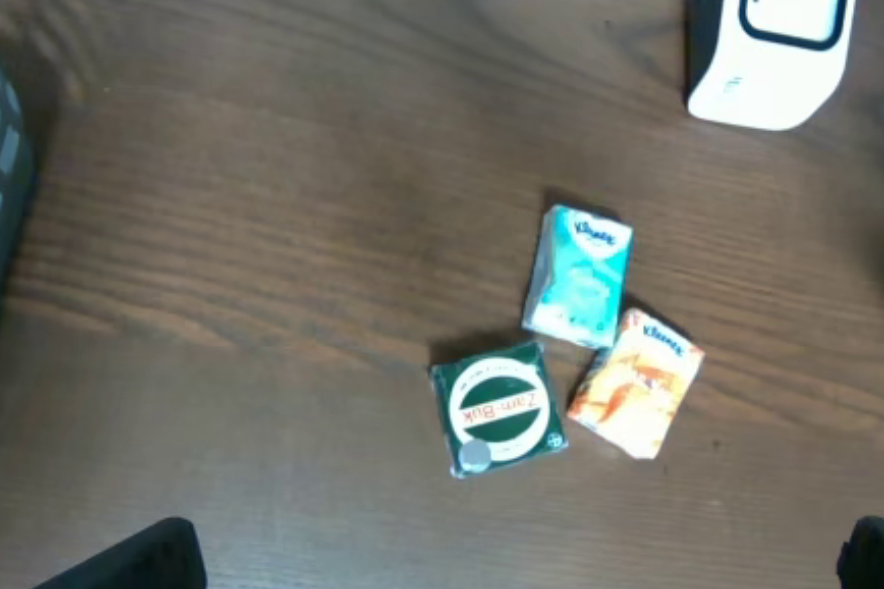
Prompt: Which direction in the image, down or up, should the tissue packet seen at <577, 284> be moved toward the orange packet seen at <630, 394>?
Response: Down

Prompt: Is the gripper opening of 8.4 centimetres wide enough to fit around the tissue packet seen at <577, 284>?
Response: Yes

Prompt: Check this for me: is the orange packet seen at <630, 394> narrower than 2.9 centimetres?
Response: No

